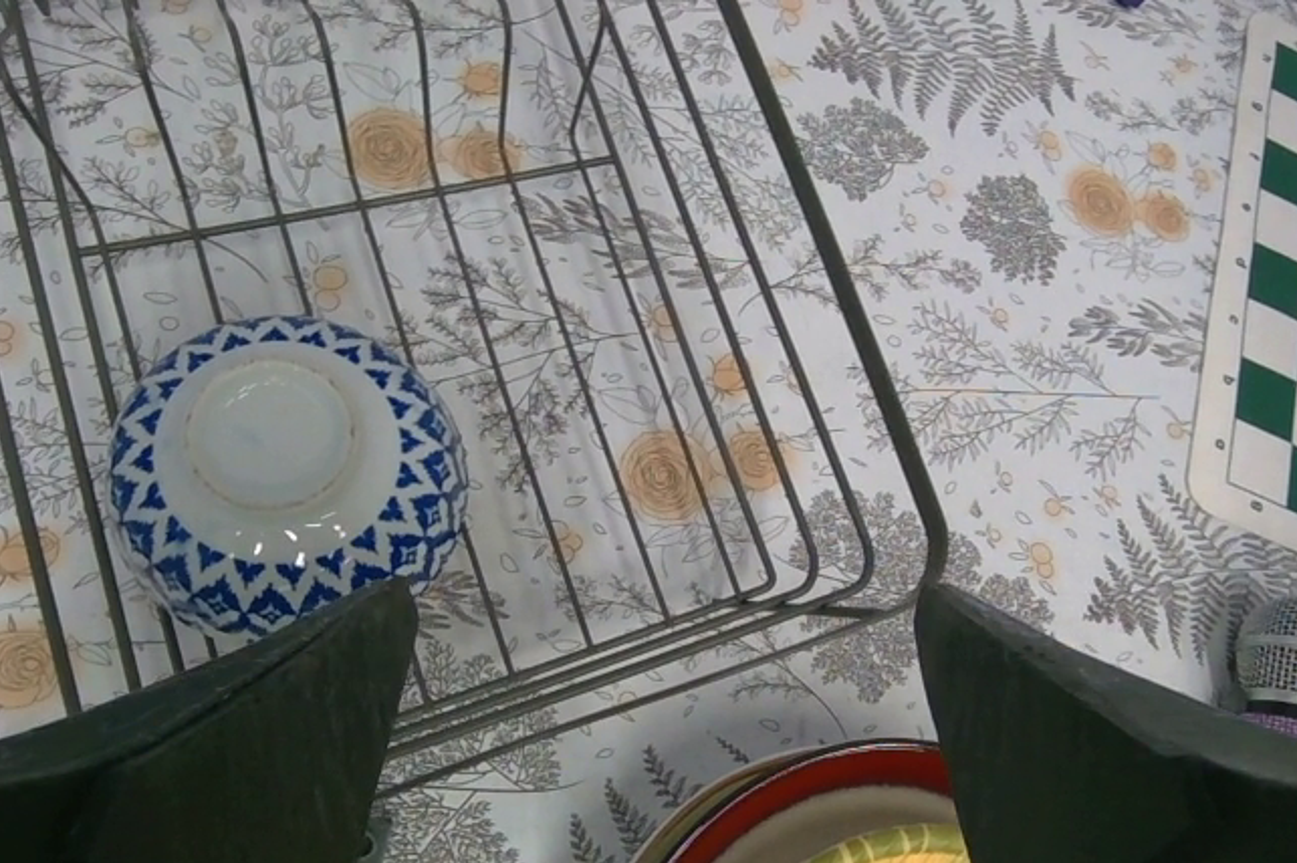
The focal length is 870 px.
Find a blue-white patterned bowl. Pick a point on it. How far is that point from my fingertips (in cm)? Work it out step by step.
Where the fingertips would meet: pixel (657, 602), depth ≈ 14.9 cm
Blue-white patterned bowl: pixel (289, 448), depth ≈ 25.2 cm
Ahead = object depth − fingertip depth = 25.2 − 14.9 = 10.3 cm
Right of the fingertips ≈ -10.9 cm
Down from the fingertips ≈ -3.2 cm
Straight-line distance = √(ahead² + right² + down²) = √(10.3² + (-10.9)² + (-3.2)²) = 15.3 cm
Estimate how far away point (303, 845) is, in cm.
10.6
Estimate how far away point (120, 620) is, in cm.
30.0
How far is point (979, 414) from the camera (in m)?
0.406
